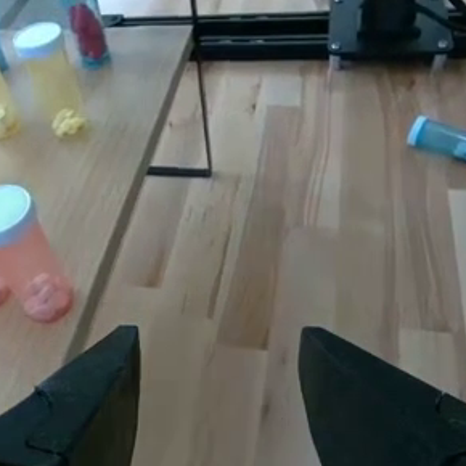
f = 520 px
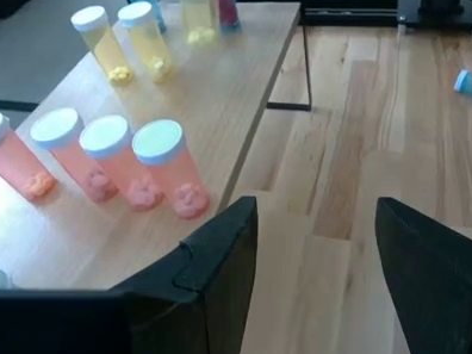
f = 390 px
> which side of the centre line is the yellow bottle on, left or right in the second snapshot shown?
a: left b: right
a
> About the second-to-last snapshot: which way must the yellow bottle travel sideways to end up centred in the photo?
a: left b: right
b
